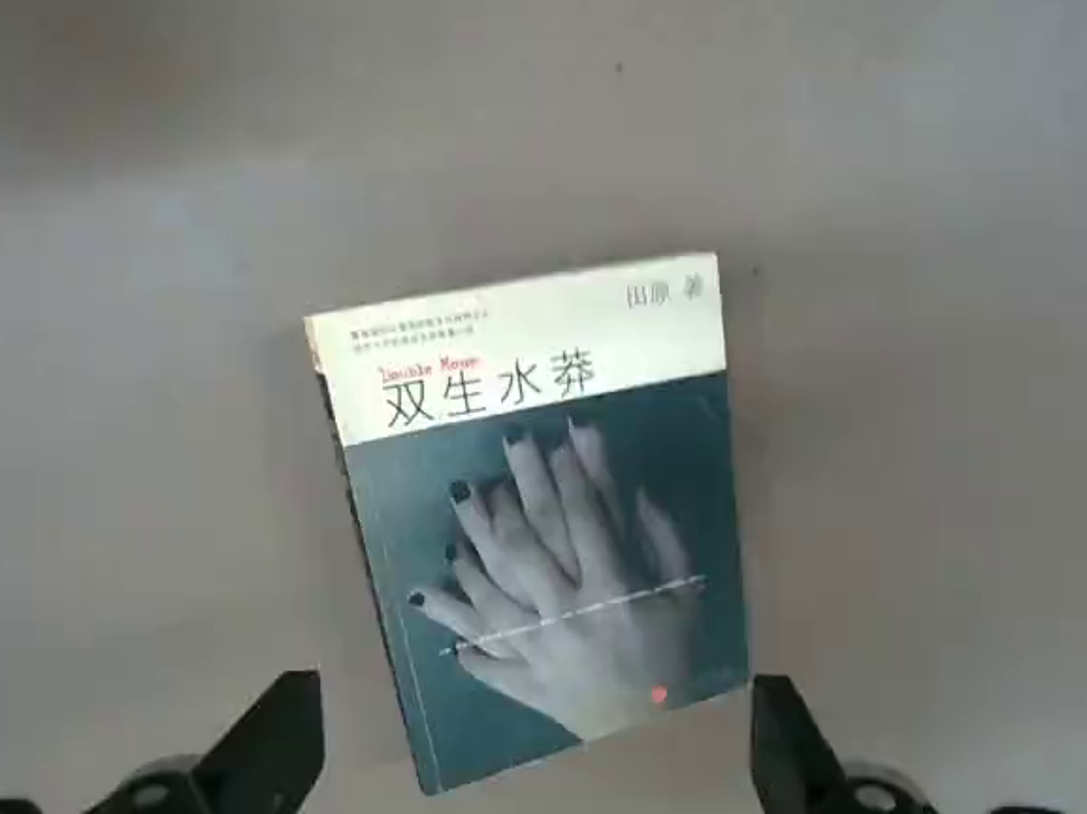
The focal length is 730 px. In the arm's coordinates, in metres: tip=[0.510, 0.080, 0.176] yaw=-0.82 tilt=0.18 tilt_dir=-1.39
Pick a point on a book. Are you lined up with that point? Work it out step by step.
Book: pixel (532, 428)
Where the gripper would land: (509, 488)
Offset right in the image ≈ 0.010 m
Offset up in the image ≈ 0.024 m
Image right, in the arm's axes = (cos(yaw), sin(yaw)) = (cos(-0.82), sin(-0.82)) = (0.682, -0.731)
Image up, in the arm's axes = (-sin(yaw), cos(yaw)) = (0.731, 0.682)
Move = offset right × image right + offset up × image up = 0.010 × (0.682, -0.731) + 0.024 × (0.731, 0.682) = (0.024, 0.009) m
Target = tip + move = (0.510, 0.080) + (0.024, 0.009) = (0.534, 0.089) m
Distance to move = √(0.024² + 0.009²) = 0.026 m
Lined up (within 0.02 m)? 0.026 ≥ 0.02, so no
